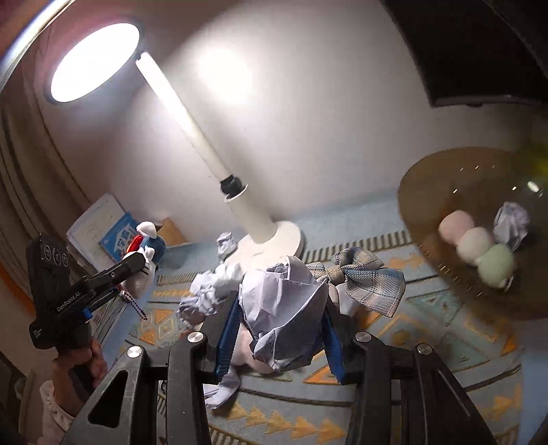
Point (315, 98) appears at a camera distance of 0.243 meters.
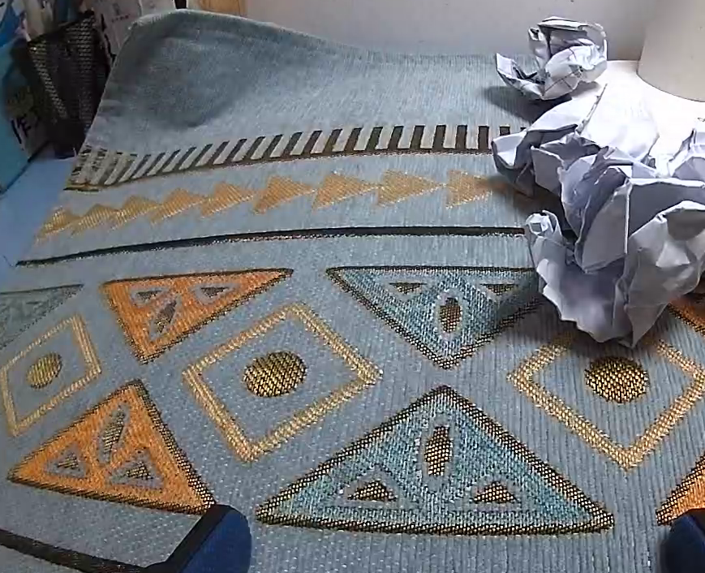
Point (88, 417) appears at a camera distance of 0.146 meters.
